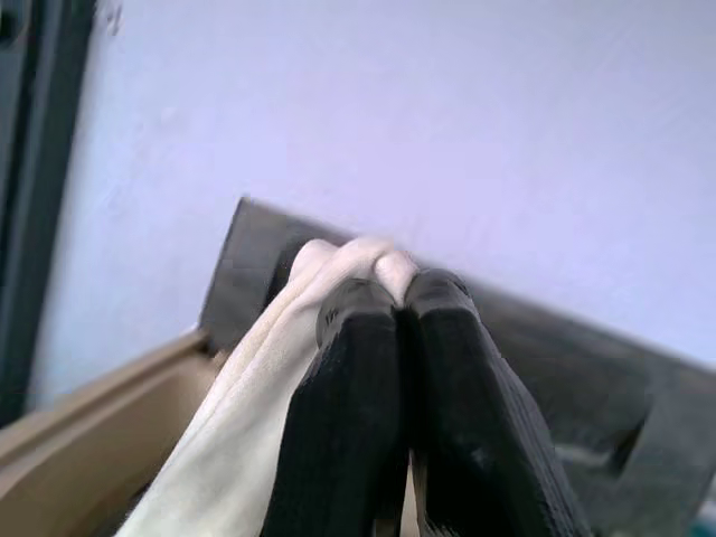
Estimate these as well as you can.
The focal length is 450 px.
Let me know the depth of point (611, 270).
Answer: Looks like 45.7 centimeters.
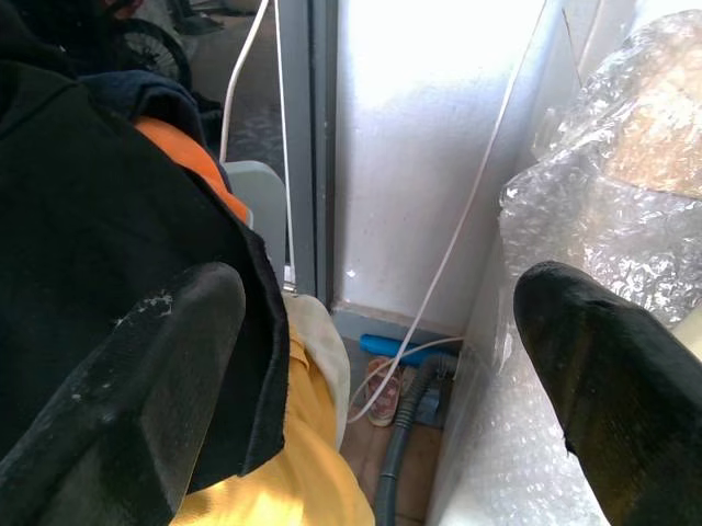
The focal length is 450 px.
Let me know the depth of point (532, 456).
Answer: Looks like 30.8 centimeters.
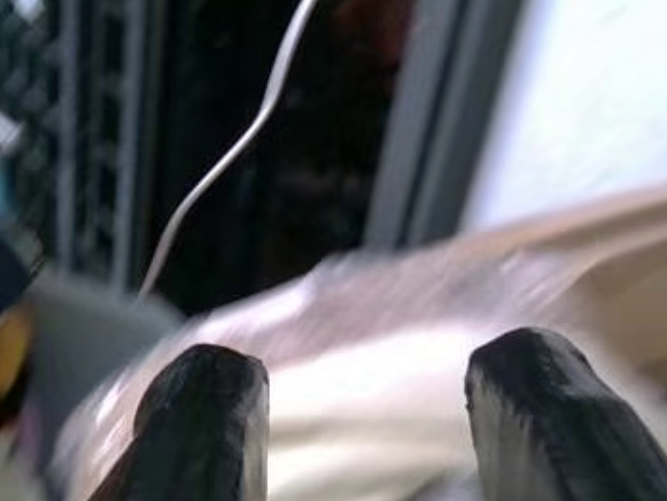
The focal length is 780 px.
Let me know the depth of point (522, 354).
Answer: Looks like 8.9 centimeters.
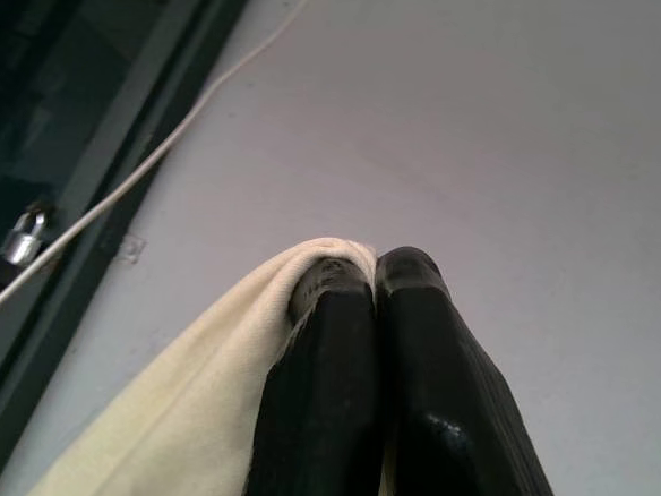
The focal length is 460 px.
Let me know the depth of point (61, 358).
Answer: Looks like 65.7 centimeters.
